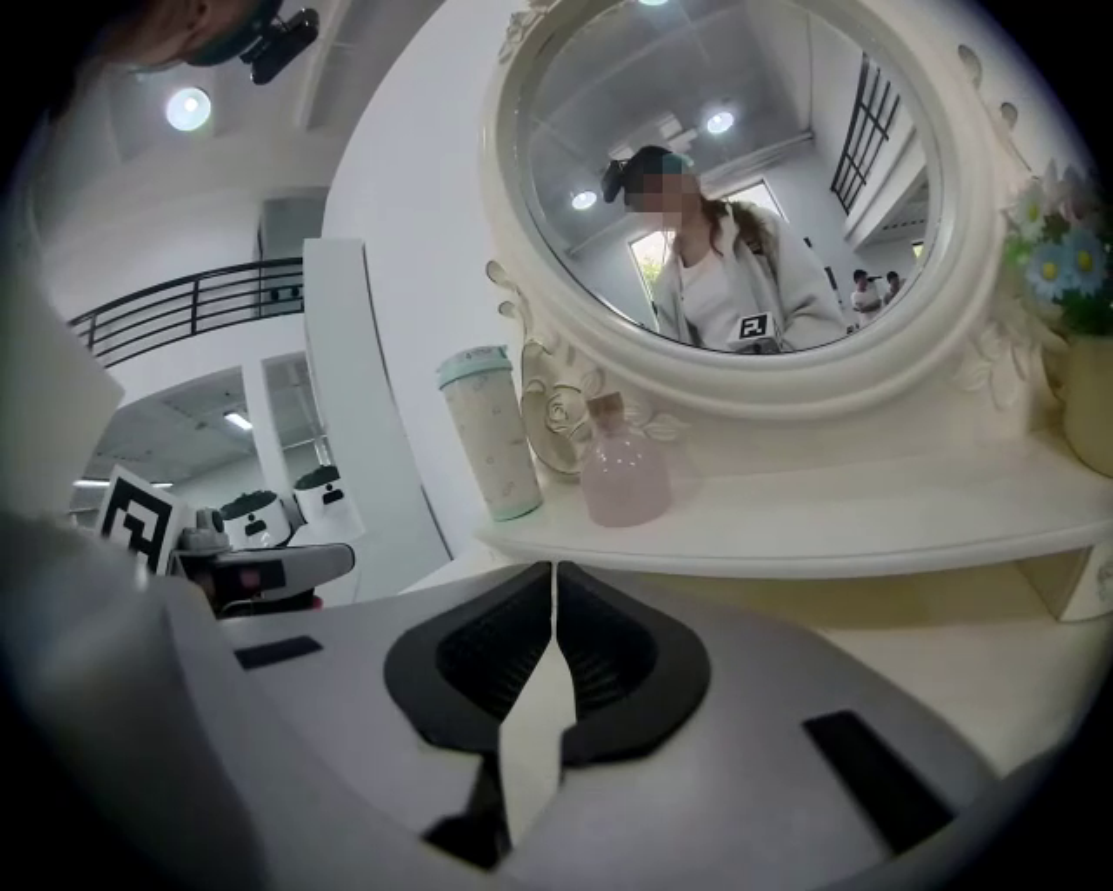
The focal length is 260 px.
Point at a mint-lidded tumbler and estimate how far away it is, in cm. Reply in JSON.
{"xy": [482, 434], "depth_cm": 26.5}
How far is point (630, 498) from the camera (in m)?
0.199
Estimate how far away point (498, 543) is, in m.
0.250
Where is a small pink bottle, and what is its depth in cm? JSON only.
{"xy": [623, 474], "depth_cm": 20.1}
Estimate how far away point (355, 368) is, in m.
0.800
